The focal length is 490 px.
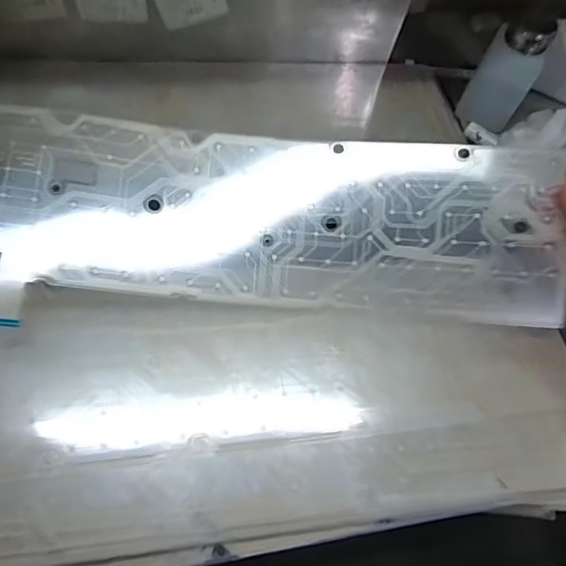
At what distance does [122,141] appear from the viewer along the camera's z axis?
334 mm

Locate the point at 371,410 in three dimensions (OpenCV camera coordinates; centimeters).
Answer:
(5.7, 8.3, 31.8)

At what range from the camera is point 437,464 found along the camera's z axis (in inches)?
12.06

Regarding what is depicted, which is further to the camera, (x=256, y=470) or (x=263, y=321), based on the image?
(x=263, y=321)

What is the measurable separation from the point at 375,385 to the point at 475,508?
0.302ft

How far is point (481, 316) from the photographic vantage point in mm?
348

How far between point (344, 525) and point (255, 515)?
53mm

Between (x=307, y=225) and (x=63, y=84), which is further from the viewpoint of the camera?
(x=63, y=84)

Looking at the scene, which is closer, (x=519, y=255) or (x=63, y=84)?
(x=519, y=255)

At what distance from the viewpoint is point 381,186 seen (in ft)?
1.165

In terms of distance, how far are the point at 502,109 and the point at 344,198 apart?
27.3 centimetres

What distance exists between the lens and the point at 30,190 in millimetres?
307

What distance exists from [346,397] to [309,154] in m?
0.173

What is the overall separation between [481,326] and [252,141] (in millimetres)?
207

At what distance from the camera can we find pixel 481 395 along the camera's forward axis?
330 mm

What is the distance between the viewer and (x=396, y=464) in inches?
11.92

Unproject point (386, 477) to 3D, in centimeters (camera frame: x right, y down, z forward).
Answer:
(6.2, 11.9, 29.7)

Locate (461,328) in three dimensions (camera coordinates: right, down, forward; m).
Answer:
(0.122, 0.032, 0.344)

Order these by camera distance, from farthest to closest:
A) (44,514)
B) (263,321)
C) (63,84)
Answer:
(63,84) → (263,321) → (44,514)

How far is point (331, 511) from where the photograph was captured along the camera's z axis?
284mm

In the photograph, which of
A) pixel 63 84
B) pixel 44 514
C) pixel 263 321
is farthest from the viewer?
pixel 63 84

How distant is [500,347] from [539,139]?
0.251 meters

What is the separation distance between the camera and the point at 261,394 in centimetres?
31.0
